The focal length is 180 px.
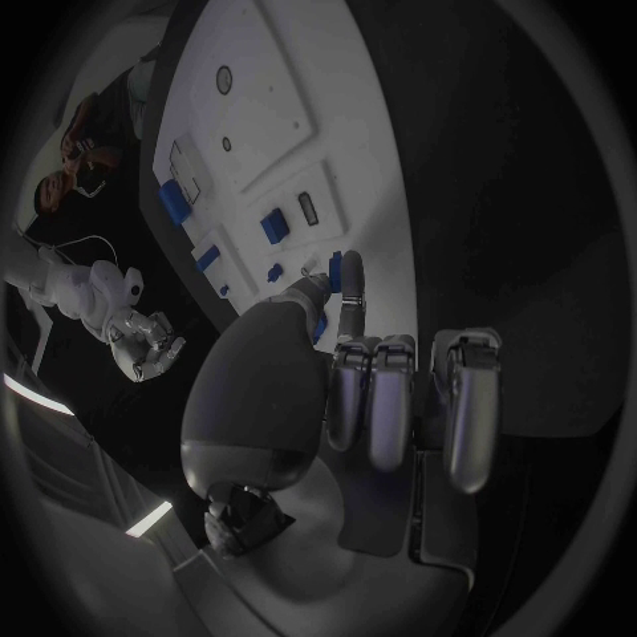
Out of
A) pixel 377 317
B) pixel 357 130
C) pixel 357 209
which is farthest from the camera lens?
pixel 377 317

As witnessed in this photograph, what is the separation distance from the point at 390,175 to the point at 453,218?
0.05m

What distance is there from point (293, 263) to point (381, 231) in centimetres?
10.9

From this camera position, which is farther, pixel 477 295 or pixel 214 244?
pixel 214 244

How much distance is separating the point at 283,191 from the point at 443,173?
127mm

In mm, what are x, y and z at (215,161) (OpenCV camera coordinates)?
(-122, -147, 157)

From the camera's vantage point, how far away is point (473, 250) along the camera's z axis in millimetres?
106

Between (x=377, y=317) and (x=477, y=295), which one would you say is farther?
(x=377, y=317)

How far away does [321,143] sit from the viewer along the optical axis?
4.31 inches

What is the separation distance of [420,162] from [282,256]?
16.4 cm

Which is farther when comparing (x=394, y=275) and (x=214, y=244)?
(x=214, y=244)

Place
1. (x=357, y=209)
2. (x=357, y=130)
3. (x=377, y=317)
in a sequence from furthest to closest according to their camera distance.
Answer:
1. (x=377, y=317)
2. (x=357, y=209)
3. (x=357, y=130)

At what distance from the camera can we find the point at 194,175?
0.525 feet

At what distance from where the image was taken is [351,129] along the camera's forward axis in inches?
3.74

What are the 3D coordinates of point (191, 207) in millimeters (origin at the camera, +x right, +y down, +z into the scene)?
(-212, -148, 231)

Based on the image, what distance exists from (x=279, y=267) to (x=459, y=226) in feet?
0.64

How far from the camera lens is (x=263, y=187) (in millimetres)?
157

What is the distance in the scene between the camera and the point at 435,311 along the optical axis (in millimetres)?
157

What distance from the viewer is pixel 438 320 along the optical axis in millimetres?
161

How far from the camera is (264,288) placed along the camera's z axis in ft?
0.90

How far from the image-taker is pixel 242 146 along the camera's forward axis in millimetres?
126

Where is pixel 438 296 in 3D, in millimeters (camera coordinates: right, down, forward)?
(109, -17, 147)

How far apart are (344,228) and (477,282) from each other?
12.0cm
